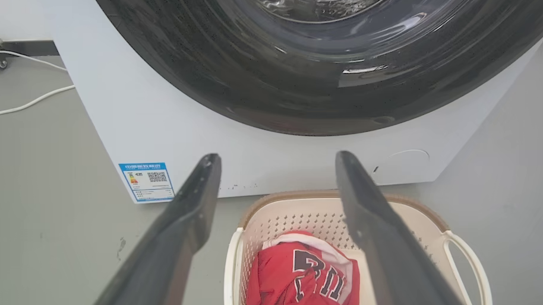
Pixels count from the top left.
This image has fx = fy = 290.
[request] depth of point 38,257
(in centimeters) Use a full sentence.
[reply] From the viewpoint of this photo, point 38,257 is 52.7 cm away.
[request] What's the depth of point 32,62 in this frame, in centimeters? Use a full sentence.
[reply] The z-distance from the camera to point 32,62 is 93.7 cm.
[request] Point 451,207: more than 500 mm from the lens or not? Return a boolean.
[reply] True
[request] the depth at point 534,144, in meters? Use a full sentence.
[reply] From the viewpoint of this photo, point 534,144 is 0.762 m away.
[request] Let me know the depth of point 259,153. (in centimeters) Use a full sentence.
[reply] In camera coordinates, point 259,153 has a depth of 49.0 cm.
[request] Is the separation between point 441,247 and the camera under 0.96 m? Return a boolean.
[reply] True
